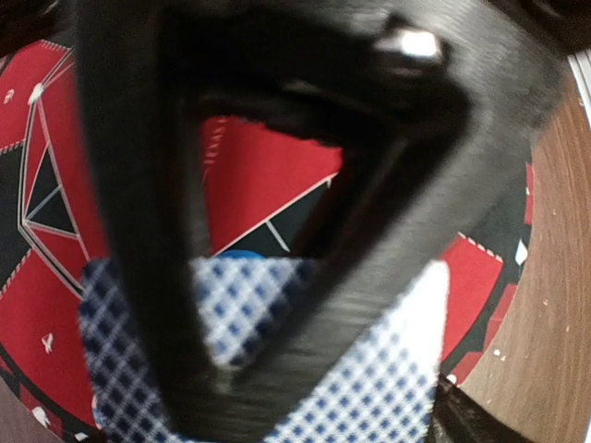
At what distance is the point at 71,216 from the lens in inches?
6.24

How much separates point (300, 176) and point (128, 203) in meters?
0.139

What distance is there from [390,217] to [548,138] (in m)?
0.241

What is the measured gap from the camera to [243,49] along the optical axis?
0.033 meters

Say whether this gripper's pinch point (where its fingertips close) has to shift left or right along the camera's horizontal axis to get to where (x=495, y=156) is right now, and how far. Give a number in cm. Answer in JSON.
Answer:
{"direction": "right", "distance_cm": 2.4}

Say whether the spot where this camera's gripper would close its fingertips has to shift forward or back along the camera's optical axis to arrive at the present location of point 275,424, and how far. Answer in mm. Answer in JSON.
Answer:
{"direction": "back", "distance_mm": 48}

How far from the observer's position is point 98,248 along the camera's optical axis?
0.156 metres

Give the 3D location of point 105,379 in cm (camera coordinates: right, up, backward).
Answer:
(-3.4, -2.6, -4.2)

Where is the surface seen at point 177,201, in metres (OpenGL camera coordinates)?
(-0.016, 0.004, -0.036)

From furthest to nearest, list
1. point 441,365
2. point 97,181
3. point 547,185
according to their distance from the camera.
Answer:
point 547,185 → point 441,365 → point 97,181

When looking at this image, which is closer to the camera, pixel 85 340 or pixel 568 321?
pixel 85 340

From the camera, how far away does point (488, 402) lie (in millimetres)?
150

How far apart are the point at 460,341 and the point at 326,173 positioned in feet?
0.401

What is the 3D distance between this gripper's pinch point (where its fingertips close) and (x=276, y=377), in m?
0.059

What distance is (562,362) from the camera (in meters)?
0.155

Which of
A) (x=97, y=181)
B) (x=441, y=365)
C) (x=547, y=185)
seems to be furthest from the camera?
(x=547, y=185)

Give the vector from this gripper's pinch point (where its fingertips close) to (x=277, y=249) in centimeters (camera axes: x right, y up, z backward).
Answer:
(-1.5, 4.3, -6.6)

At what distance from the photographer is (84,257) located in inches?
6.08

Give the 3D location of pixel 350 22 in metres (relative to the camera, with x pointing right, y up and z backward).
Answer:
(0.006, 0.025, -0.031)

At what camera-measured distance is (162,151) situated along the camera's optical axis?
3.2 cm

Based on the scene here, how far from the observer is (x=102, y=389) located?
1.66 inches

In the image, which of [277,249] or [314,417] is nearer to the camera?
[314,417]

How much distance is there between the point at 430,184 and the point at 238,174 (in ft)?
0.467

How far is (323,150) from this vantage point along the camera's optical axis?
0.170 metres

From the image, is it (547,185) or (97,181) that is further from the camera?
(547,185)

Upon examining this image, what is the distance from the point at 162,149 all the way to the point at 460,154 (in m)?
0.036

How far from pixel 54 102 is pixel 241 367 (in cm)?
25.3
